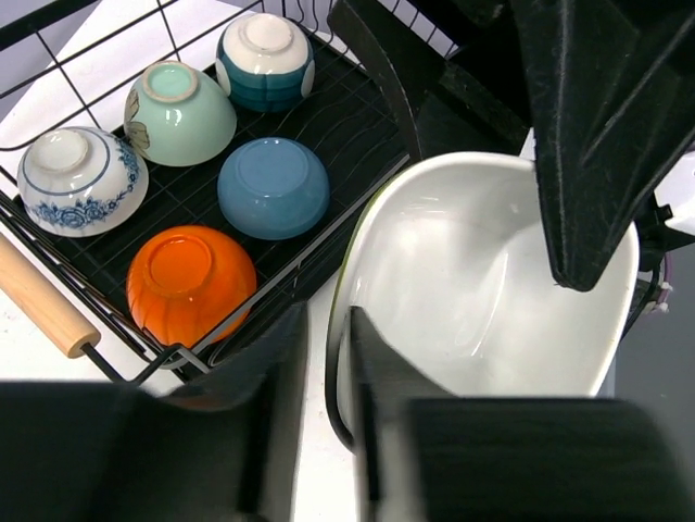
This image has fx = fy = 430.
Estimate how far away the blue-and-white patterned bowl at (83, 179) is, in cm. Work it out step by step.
True size ≈ 10.3 cm
Edges: (83, 127), (83, 236)
Apparent size = 236 - 127 = 109 px
Distance = focal length × true size / apparent size = 430 × 10.3 / 109 = 40.6 cm
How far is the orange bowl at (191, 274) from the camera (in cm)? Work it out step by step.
True size ≈ 11.0 cm
Edges: (136, 323), (232, 239)
Apparent size = √((232 - 136)² + (323 - 239)²) = 128 px
Distance = focal length × true size / apparent size = 430 × 11.0 / 128 = 37.0 cm
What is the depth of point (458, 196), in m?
0.139
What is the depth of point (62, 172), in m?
0.375
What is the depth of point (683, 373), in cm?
49.2
